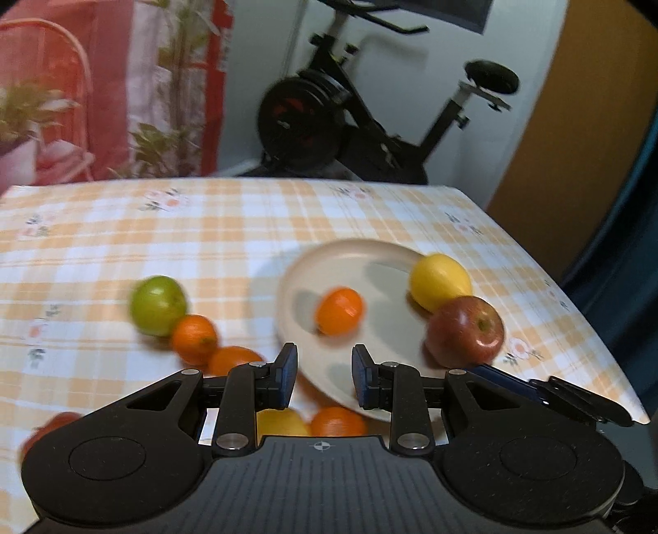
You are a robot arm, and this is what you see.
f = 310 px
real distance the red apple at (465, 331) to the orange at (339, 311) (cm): 9.4
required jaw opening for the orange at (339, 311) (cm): 3.5
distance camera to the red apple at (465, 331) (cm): 20.3
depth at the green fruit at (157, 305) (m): 0.191
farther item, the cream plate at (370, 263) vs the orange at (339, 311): cream plate
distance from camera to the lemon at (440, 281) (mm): 254
